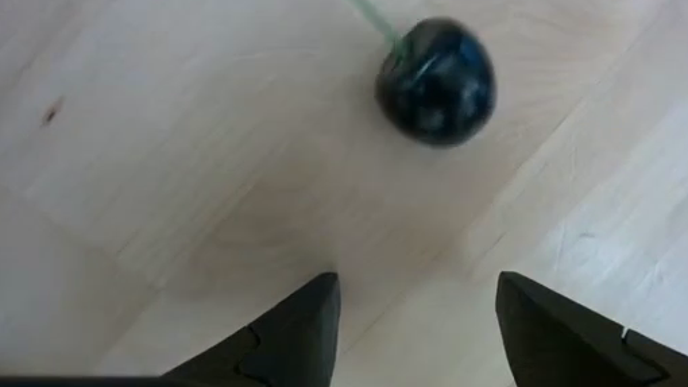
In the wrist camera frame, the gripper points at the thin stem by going up.
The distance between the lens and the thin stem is 118 mm.
